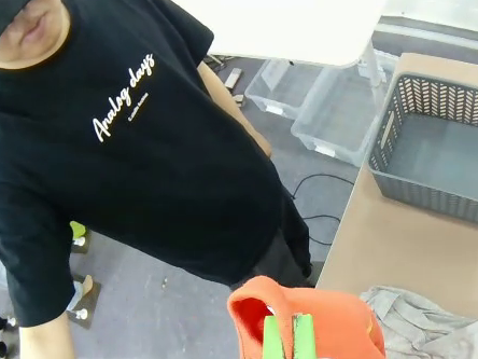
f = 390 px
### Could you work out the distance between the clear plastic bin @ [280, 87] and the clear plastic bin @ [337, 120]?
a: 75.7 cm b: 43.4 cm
b

